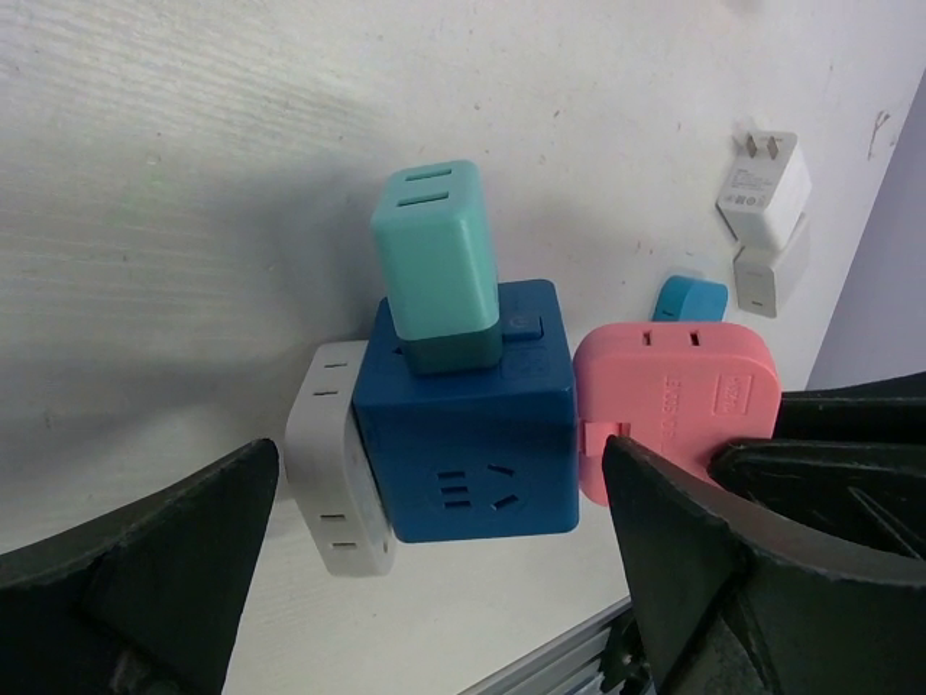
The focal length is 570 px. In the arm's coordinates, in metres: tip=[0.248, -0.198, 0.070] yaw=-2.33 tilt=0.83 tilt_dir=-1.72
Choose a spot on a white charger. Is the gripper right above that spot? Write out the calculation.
White charger: pixel (326, 464)
Where the gripper would land: (438, 443)
Gap right in the picture ≈ -0.026 m
Gap up in the picture ≈ -0.001 m
Picture right, in the arm's axes = (cos(yaw), sin(yaw)) = (cos(-2.33), sin(-2.33)) = (-0.688, -0.725)
Picture up, in the arm's axes = (-sin(yaw), cos(yaw)) = (0.725, -0.688)
Move = gap right × picture right + gap up × picture up = -0.026 × (-0.688, -0.725) + (-0.001) × (0.725, -0.688) = (0.017, 0.020) m
Target = tip + move = (0.248, -0.198) + (0.017, 0.020) = (0.265, -0.178) m
Length of the move = √(0.017² + 0.020²) = 0.026 m
Lined up (within 0.02 m)? 0.026 ≥ 0.02, so no
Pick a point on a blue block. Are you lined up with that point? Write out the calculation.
Blue block: pixel (470, 449)
Where the gripper would land: (438, 443)
Gap right in the picture ≈ 0.007 m
Gap up in the picture ≈ -0.003 m
Picture right, in the arm's axes = (cos(yaw), sin(yaw)) = (cos(-2.33), sin(-2.33)) = (-0.688, -0.725)
Picture up, in the arm's axes = (-sin(yaw), cos(yaw)) = (0.725, -0.688)
Move = gap right × picture right + gap up × picture up = 0.007 × (-0.688, -0.725) + (-0.003) × (0.725, -0.688) = (-0.007, -0.003) m
Target = tip + move = (0.248, -0.198) + (-0.007, -0.003) = (0.241, -0.201) m
Length of the move = √((-0.007)² + (-0.003)²) = 0.008 m
Lined up (within 0.02 m)? 0.008 < 0.02, so yes
